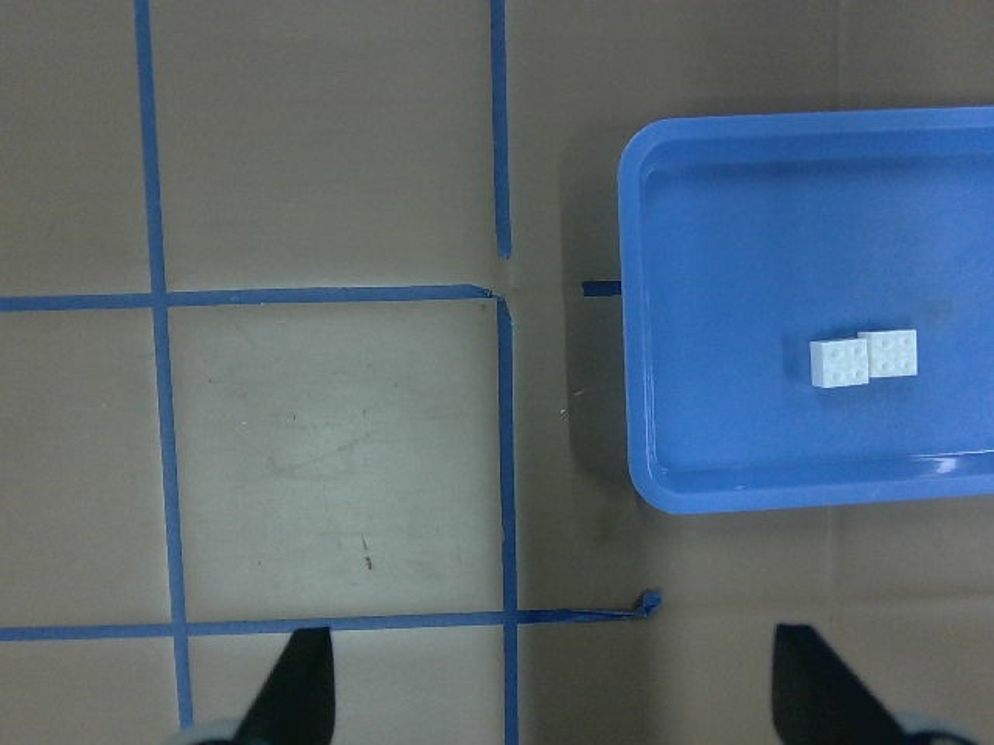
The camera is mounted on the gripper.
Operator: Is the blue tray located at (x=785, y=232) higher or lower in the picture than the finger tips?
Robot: Higher.
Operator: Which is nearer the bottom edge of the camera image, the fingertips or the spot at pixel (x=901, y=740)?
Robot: The spot at pixel (x=901, y=740).
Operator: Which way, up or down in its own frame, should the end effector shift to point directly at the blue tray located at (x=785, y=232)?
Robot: Up.
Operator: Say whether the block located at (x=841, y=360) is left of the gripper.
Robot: No.
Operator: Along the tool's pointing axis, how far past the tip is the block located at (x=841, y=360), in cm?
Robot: 34.7 cm.
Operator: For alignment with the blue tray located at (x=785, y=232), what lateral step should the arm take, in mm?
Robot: Right by 186 mm.
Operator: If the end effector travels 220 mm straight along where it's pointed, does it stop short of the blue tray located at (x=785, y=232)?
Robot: Yes.
